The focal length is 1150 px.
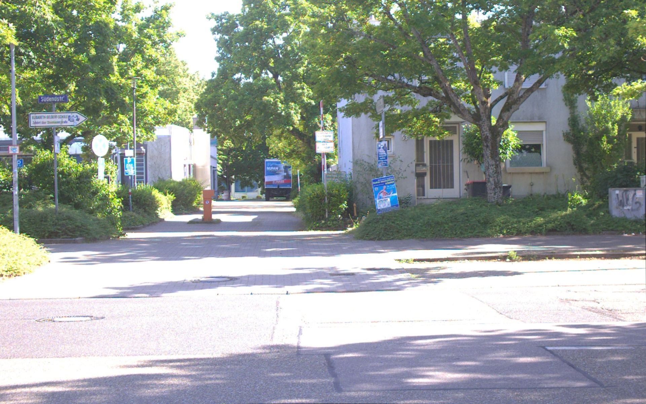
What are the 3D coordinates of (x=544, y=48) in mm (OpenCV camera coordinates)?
(5311, -3529, 27431)

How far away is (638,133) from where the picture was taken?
36.8 metres

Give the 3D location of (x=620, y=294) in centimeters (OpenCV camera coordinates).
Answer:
(404, 129, 1555)

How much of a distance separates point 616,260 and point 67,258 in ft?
34.1

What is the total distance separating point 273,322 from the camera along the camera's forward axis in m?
12.5

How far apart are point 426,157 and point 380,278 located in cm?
1969

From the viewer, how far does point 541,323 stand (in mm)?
12059

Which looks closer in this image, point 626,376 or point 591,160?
point 626,376

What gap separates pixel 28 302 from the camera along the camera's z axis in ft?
51.9

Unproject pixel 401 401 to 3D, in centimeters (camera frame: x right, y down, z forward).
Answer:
(55, 138, 788)

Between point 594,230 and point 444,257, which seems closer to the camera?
point 444,257

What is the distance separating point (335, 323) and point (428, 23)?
15.2m

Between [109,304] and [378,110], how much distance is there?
743 inches

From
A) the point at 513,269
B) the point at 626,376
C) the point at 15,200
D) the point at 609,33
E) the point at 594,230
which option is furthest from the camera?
the point at 15,200

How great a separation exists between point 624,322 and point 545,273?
6.65 meters

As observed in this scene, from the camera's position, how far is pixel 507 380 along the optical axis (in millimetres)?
8718

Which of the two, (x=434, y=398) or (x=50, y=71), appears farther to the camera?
(x=50, y=71)

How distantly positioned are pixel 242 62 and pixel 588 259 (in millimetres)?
39890

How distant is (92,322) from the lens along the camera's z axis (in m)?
12.7

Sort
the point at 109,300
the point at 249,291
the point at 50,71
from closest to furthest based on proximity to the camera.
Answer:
1. the point at 109,300
2. the point at 249,291
3. the point at 50,71

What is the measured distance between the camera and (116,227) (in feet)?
99.7

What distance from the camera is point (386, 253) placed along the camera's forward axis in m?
22.6

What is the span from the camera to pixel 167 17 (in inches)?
1781
